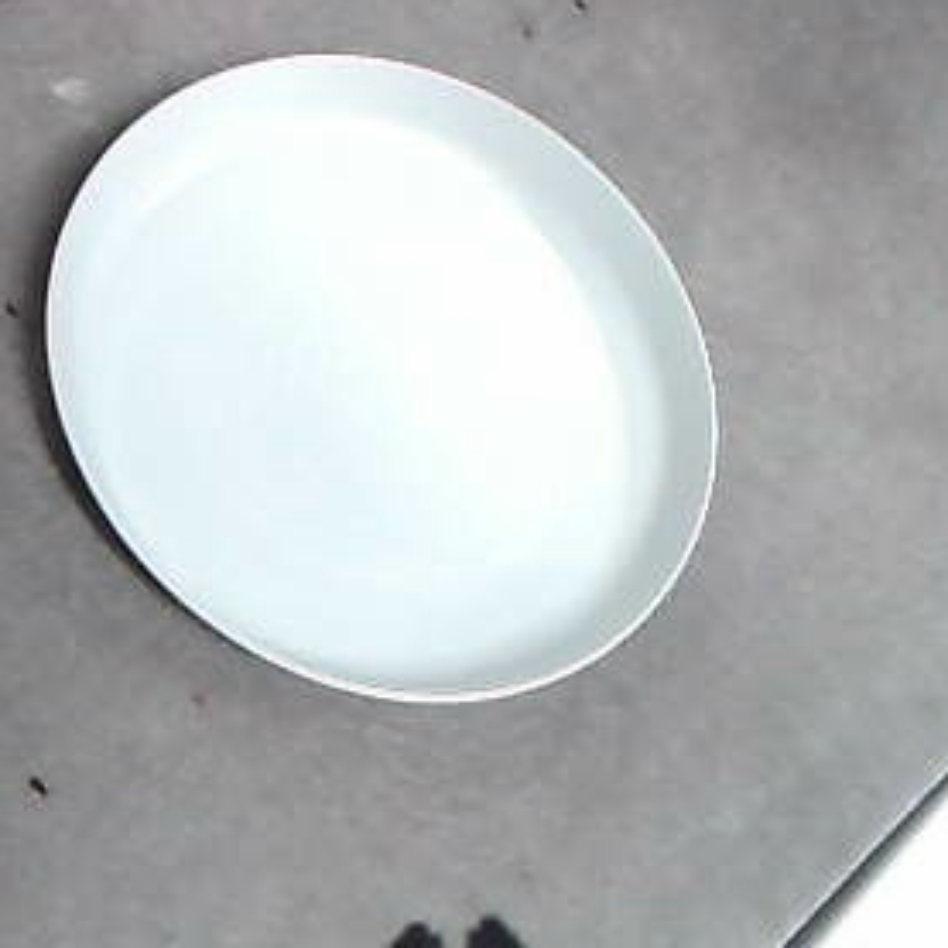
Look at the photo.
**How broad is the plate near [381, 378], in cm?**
18.8 centimetres.

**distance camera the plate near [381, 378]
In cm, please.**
42.7 centimetres.

